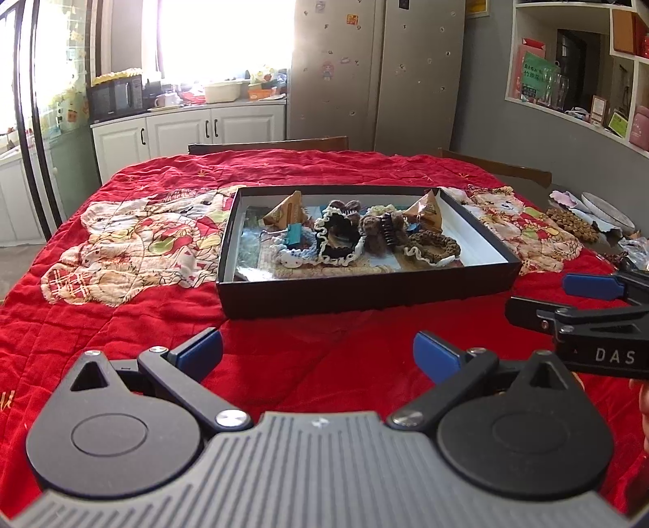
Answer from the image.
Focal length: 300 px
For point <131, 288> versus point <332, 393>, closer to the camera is point <332, 393>.
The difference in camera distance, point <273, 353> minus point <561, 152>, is -24 inches.
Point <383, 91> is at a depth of 53 inches.
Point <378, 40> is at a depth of 47 inches.
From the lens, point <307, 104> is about 53 inches away.
